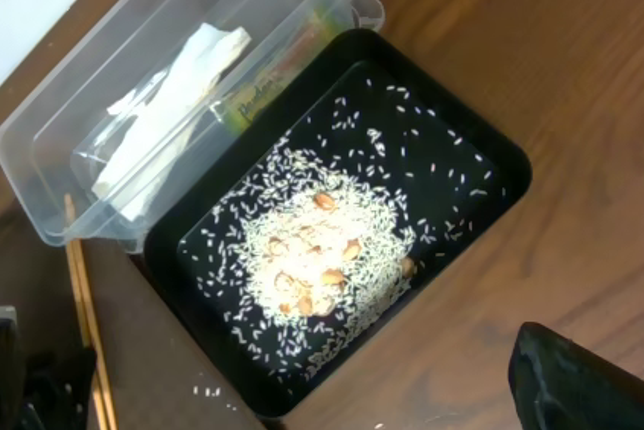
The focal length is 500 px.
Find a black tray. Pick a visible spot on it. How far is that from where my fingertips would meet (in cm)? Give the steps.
Where the fingertips would meet: pixel (259, 365), depth ~ 9.5 cm
Black tray: pixel (455, 147), depth ~ 38.7 cm
Forward = object depth - fingertip depth = 38.7 - 9.5 = 29.2 cm
Right of the fingertips ~ 15.4 cm
Down from the fingertips ~ -6.4 cm
Straight-line distance = sqrt(forward**2 + right**2 + down**2) = sqrt(29.2**2 + 15.4**2 + (-6.4)**2) = 33.6 cm
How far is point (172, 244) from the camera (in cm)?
45.3
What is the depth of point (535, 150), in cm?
36.7
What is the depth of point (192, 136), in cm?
41.5
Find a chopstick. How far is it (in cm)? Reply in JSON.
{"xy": [84, 302], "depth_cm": 47.9}
